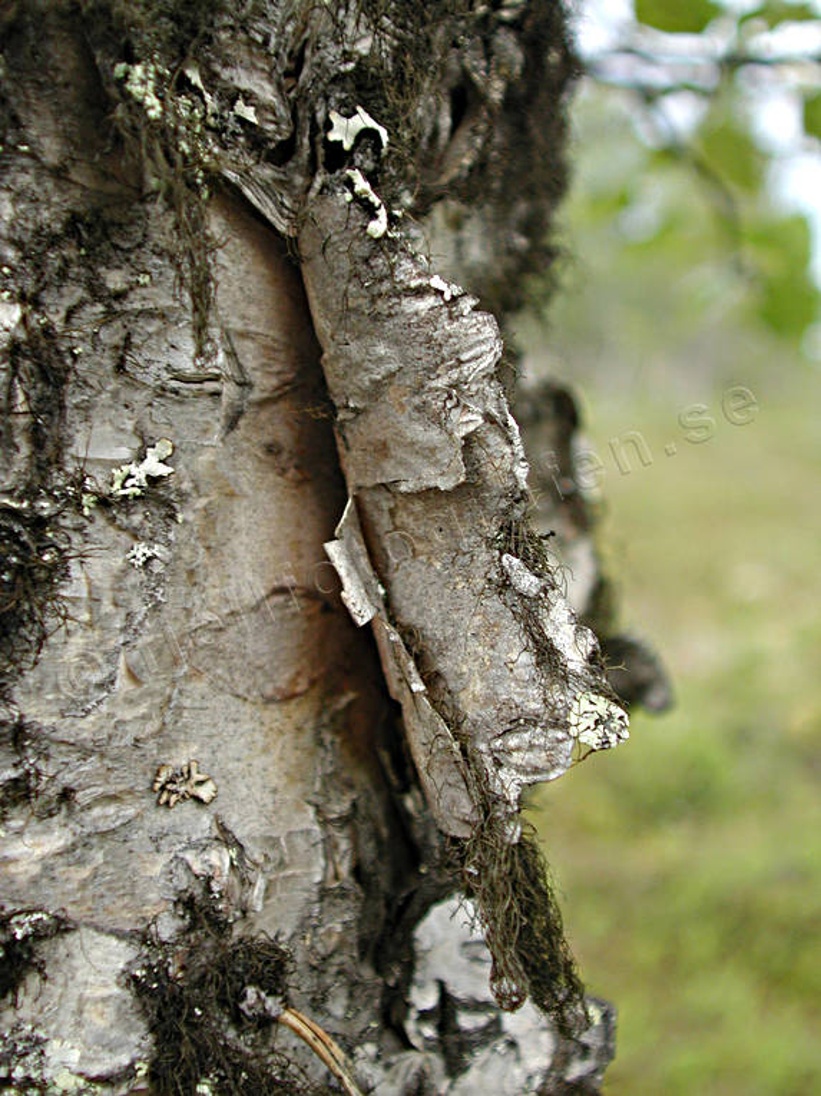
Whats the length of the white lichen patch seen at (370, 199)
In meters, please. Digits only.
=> 0.014
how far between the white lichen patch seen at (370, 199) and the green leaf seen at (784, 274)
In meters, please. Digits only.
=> 0.260
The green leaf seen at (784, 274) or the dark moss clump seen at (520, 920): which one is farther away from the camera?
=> green leaf
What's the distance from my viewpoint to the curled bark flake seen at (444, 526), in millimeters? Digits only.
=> 226
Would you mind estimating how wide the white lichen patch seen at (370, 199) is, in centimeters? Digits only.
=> 0.6
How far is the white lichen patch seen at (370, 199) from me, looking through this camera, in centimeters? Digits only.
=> 21.6
